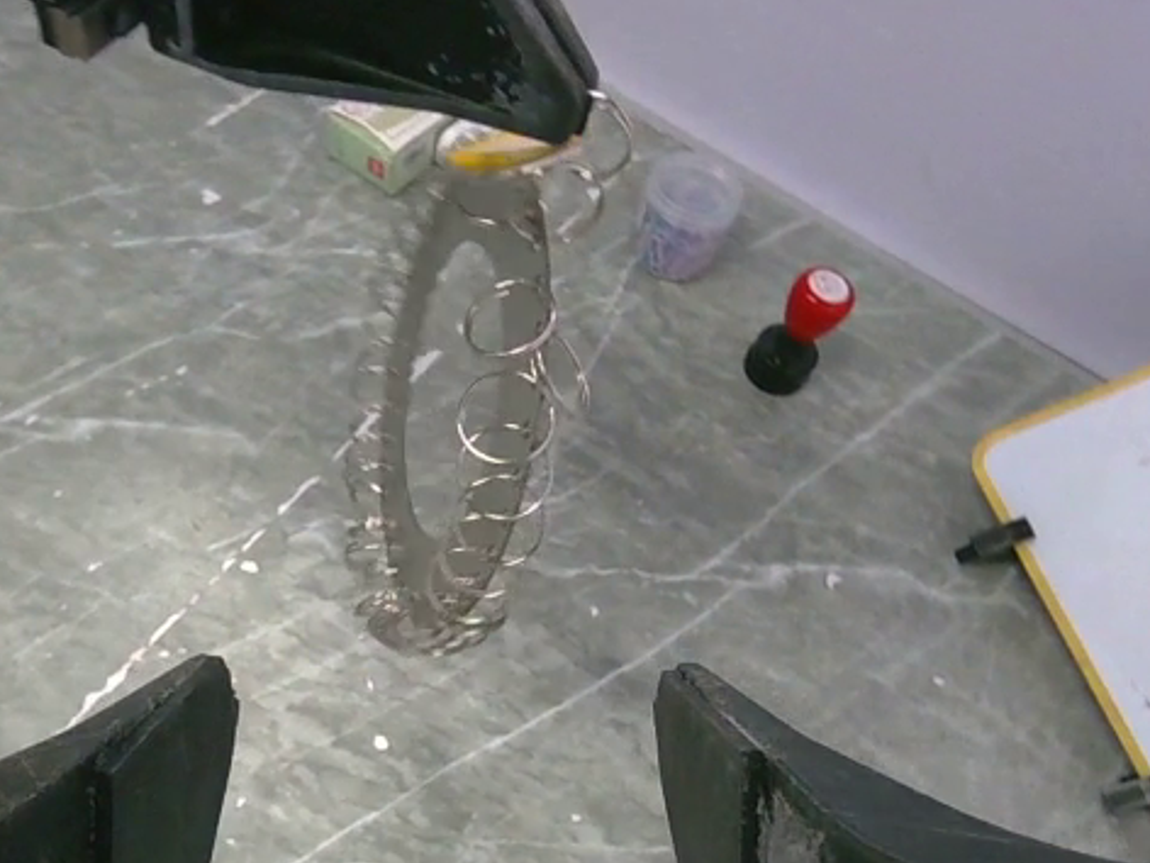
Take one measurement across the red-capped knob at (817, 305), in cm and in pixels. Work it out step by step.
True span ≈ 3.4 cm
Edges: (794, 282), (837, 325)
Apparent span = sqrt((837 - 794)^2 + (325 - 282)^2) = 61 px
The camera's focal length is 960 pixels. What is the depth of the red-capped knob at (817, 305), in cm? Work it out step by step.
Distance from the camera = focal length * true span / apparent span = 960 * 3.4 / 61 = 53.5 cm
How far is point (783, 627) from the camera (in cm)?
51.5
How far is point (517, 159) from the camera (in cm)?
21.0
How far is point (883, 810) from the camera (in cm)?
8.6
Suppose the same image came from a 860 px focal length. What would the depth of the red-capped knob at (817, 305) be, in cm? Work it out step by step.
Distance from the camera = focal length * true span / apparent span = 860 * 3.4 / 61 = 47.9 cm
